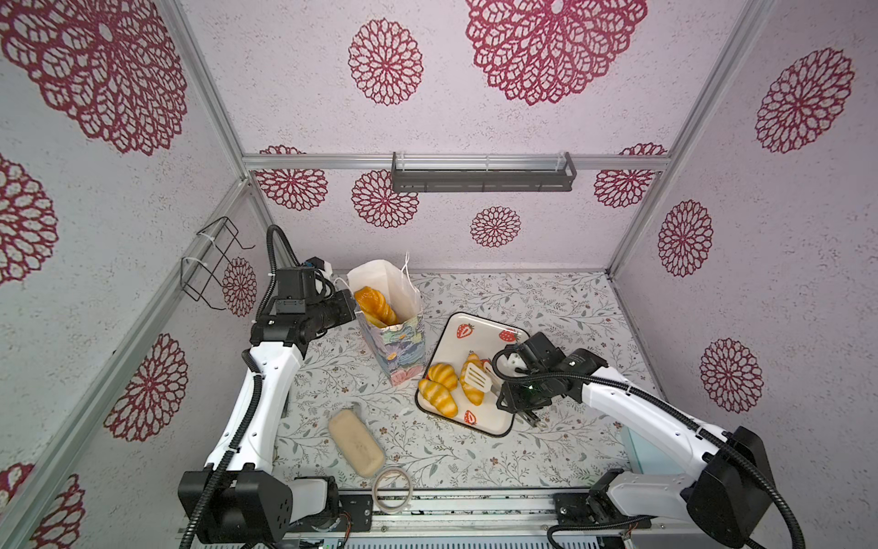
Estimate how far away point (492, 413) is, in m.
0.898
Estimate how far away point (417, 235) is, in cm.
116.8
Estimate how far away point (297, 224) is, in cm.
112.4
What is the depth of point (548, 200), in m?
1.068
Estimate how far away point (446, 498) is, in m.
0.789
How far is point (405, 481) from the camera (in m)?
0.797
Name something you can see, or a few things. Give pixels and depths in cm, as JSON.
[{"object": "croissant", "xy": [437, 393], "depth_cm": 89.1}, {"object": "beige oval bread loaf", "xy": [351, 437], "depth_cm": 83.3}, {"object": "clear tape roll", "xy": [382, 507], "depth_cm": 74.8}]
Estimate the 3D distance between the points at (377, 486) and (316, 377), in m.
0.352
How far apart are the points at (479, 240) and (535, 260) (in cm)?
23.4
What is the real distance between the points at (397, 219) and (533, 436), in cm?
76.7
